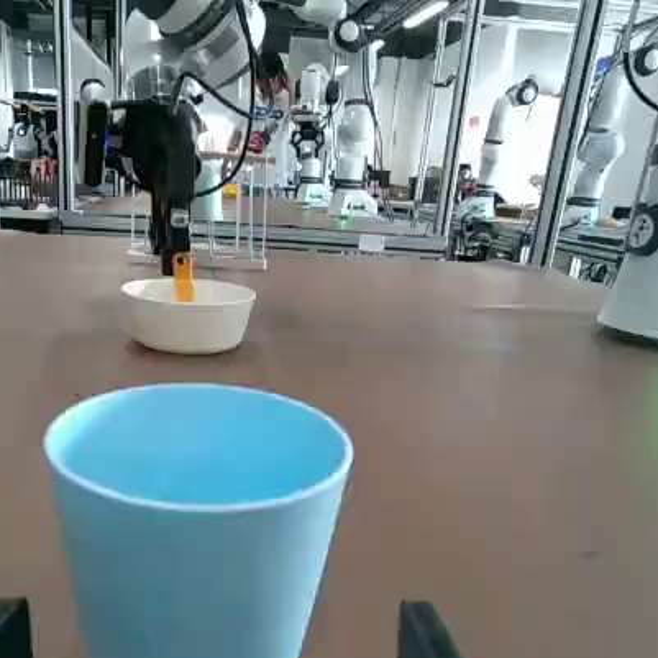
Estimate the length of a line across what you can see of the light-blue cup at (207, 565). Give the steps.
True span ≈ 6.4 cm
Opposite edges: (75, 592), (329, 541)
Span in the image = √((329 − 75)² + (592 − 541)²) = 259 px
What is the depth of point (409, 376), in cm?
52.5
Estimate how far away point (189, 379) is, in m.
0.48
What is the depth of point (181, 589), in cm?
14.0
